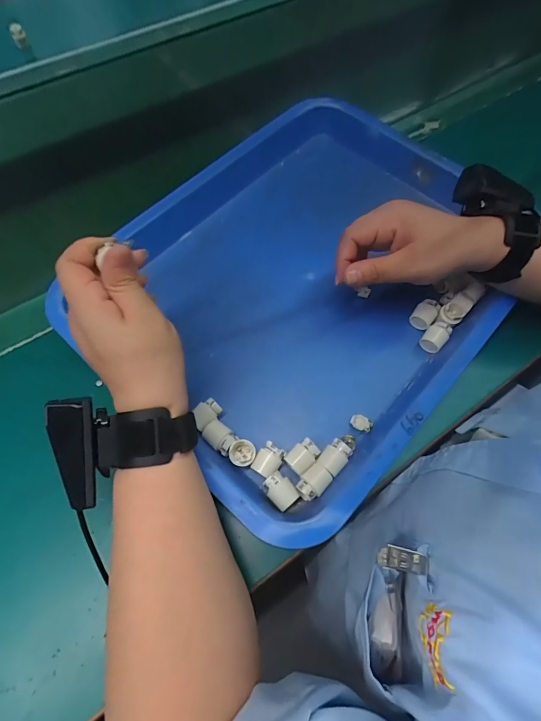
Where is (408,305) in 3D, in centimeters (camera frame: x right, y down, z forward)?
(14.1, -5.6, 37.3)

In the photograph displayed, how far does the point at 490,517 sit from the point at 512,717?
0.089 metres

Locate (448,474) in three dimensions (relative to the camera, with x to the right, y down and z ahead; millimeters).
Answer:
(120, 77, 248)

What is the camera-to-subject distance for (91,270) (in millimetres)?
247

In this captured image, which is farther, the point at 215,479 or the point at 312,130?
the point at 312,130

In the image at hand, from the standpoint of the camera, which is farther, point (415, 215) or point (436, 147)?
point (436, 147)

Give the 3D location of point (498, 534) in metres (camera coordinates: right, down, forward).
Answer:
(0.118, 0.090, 0.190)

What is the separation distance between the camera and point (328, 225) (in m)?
0.489

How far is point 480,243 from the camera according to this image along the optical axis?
0.994 ft

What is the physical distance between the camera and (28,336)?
373 mm

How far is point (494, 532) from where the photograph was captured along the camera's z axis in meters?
0.192

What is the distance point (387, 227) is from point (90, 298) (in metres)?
0.223

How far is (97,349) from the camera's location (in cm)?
22.6

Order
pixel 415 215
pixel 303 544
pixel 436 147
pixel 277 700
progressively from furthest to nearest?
pixel 436 147, pixel 415 215, pixel 303 544, pixel 277 700

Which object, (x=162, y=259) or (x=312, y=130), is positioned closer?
(x=162, y=259)

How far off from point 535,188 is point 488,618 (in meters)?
0.891

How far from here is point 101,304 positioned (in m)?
0.226

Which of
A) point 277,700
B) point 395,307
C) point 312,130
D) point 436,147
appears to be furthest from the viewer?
point 436,147

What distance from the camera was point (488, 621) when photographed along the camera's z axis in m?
0.165

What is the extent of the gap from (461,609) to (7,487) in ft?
1.289

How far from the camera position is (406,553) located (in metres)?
0.221

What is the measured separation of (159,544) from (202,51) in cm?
101.4

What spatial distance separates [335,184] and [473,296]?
23.8cm
